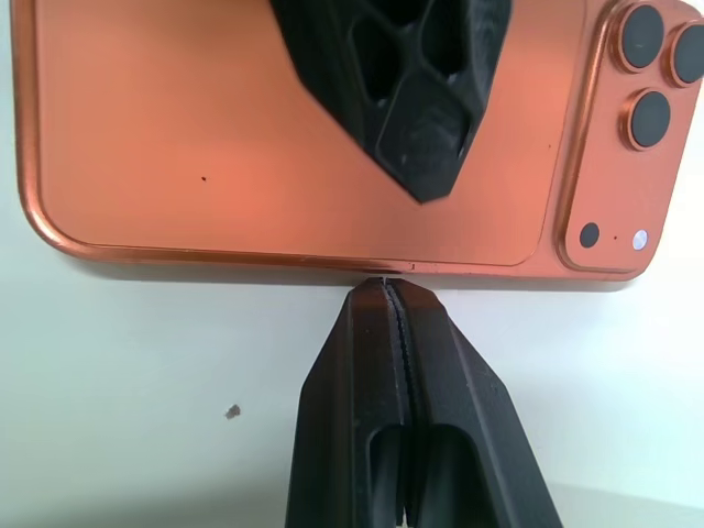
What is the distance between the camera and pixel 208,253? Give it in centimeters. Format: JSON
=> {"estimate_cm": 8.2}
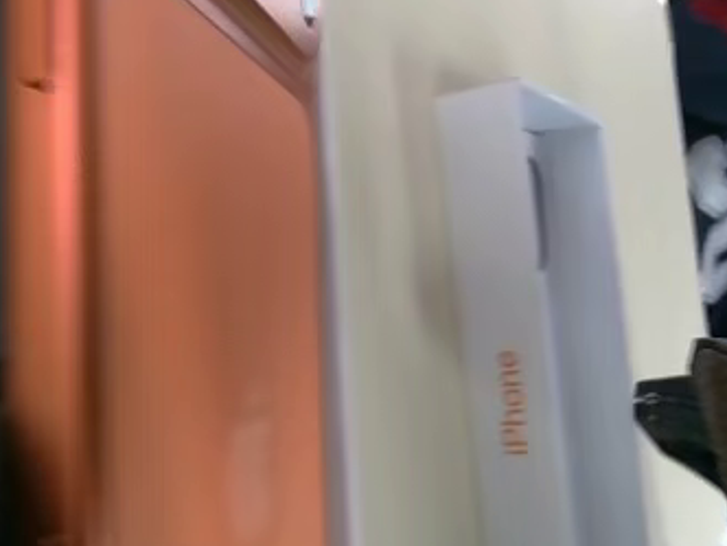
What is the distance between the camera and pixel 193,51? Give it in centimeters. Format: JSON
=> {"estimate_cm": 10.7}
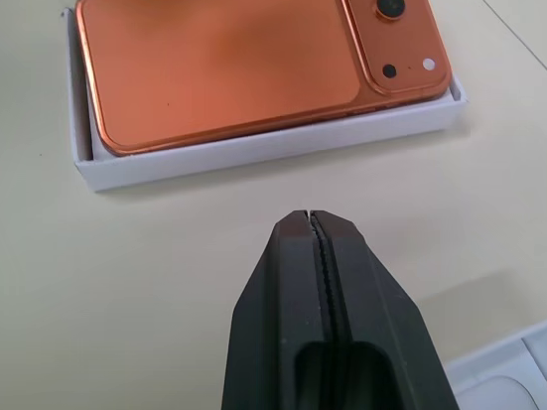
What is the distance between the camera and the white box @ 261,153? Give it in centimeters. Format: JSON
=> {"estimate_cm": 17.5}
